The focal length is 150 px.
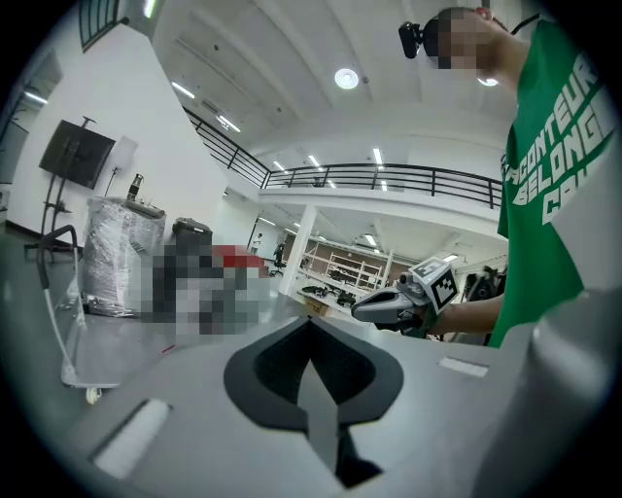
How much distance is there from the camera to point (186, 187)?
1.998 meters

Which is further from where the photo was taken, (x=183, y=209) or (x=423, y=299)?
(x=183, y=209)

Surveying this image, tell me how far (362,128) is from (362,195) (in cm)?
321.1

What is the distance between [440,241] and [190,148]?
605.5 centimetres

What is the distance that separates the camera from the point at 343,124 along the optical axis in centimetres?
416.6

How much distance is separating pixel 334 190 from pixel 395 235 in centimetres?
253.3

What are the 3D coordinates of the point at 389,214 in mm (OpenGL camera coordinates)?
(1503, 630, -2570)

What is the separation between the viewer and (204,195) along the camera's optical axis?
2.320 m

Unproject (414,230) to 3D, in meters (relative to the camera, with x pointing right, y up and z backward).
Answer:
(2.695, 0.454, -3.333)

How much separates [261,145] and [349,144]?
4351mm

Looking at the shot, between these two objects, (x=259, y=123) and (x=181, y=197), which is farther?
(x=259, y=123)

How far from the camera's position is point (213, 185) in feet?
7.863

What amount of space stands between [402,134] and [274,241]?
7.124m

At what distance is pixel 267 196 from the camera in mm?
4698

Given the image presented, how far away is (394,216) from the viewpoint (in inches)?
101.91

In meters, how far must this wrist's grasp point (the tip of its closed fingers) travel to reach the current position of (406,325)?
0.235

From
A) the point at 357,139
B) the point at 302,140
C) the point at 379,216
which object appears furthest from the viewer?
the point at 302,140

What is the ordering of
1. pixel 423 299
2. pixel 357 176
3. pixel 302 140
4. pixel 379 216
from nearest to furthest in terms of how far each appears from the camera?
pixel 423 299 < pixel 379 216 < pixel 357 176 < pixel 302 140

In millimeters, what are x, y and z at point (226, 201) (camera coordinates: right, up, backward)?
(-3177, 1756, -5091)

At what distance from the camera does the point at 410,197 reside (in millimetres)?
2340

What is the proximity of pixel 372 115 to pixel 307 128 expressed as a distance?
8.443 feet

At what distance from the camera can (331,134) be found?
15.615 feet

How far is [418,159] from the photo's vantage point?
2.705m

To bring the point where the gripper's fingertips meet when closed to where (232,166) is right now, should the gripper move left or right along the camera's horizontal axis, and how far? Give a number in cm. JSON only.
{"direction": "left", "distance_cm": 261.5}

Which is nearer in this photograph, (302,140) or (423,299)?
(423,299)

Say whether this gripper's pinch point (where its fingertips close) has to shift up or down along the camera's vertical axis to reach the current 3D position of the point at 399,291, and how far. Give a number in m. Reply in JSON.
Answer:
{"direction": "down", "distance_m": 0.035}

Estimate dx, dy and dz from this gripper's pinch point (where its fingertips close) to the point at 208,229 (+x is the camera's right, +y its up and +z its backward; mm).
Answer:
(-1484, 324, -1785)
